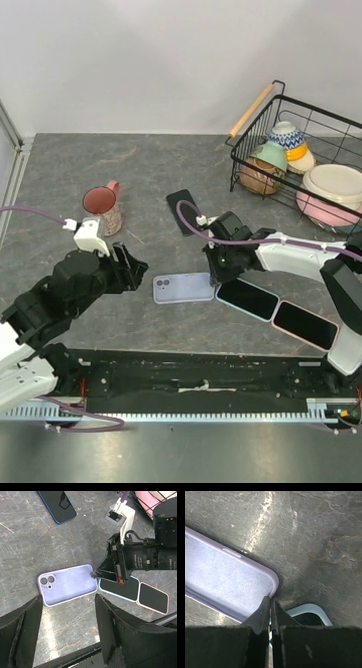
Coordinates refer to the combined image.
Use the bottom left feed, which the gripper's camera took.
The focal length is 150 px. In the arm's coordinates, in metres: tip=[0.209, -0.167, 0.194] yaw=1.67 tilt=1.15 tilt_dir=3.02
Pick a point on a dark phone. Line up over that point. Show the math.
Dark phone: at (57, 504)
Going straight down, the gripper lands at: (31, 605)
Error right in the picture ≈ 0.048 m
Error up in the picture ≈ 0.261 m
Picture right, in the arm's axes = (cos(yaw), sin(yaw)) = (cos(1.67), sin(1.67)) = (-0.099, 0.995)
Picture up, in the arm's axes = (-sin(yaw), cos(yaw)) = (-0.995, -0.099)
Move = error right · picture right + error up · picture up = 0.048 · (-0.099, 0.995) + 0.261 · (-0.995, -0.099) = (-0.264, 0.022) m
New position = tip + move = (0.209, -0.167) + (-0.264, 0.022) = (-0.055, -0.145) m
Distance to move = √((-0.264)² + 0.022²) = 0.265 m
Lined up to begin with (within 0.02 m)? 0.265 ≥ 0.02, so no
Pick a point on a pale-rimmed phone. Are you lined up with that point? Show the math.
Pale-rimmed phone: at (118, 590)
Going straight down, the gripper lands at: (31, 605)
Error right in the picture ≈ 0.239 m
Error up in the picture ≈ 0.046 m
Picture right, in the arm's axes = (cos(yaw), sin(yaw)) = (cos(1.67), sin(1.67)) = (-0.099, 0.995)
Picture up, in the arm's axes = (-sin(yaw), cos(yaw)) = (-0.995, -0.099)
Move = error right · picture right + error up · picture up = 0.239 · (-0.099, 0.995) + 0.046 · (-0.995, -0.099) = (-0.069, 0.233) m
New position = tip + move = (0.209, -0.167) + (-0.069, 0.233) = (0.140, 0.066) m
Distance to move = √((-0.069)² + 0.233²) = 0.243 m
Lined up (within 0.02 m)? 0.243 ≥ 0.02, so no
